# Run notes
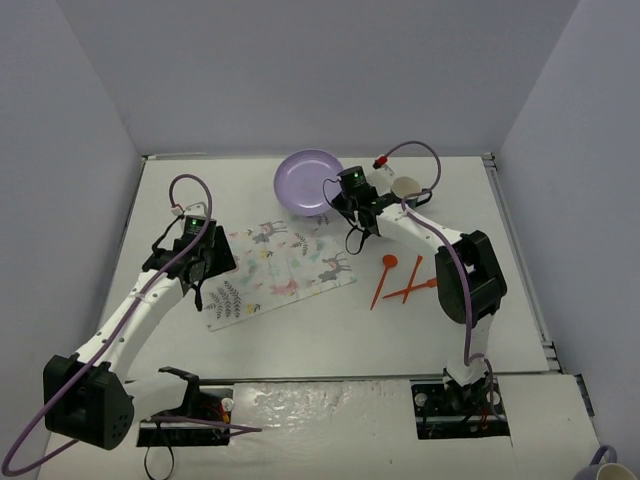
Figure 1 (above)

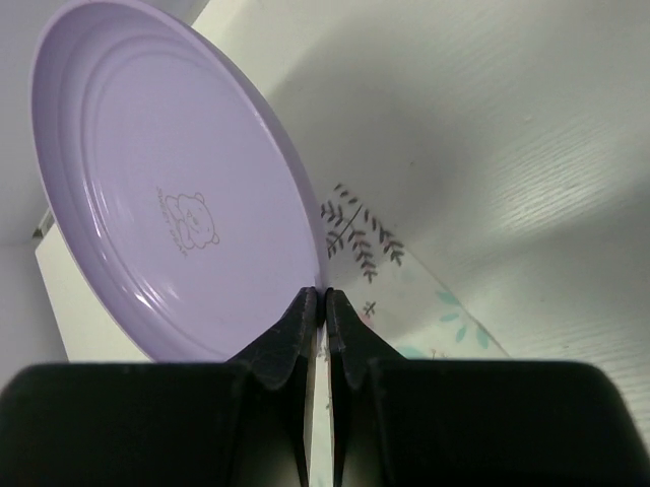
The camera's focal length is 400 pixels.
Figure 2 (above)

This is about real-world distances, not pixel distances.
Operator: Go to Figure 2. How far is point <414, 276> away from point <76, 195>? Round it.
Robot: 0.20 m.
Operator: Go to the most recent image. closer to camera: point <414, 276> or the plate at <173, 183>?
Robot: The plate at <173, 183>.
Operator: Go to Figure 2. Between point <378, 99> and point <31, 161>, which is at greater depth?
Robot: Point <31, 161>.
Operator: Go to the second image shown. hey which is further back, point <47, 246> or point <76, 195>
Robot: Point <47, 246>.
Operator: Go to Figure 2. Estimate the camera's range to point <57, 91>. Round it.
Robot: 0.19 m.
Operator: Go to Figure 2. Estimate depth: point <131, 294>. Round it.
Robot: 0.24 m.
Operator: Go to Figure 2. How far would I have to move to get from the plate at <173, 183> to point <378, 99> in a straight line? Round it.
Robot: 0.14 m.
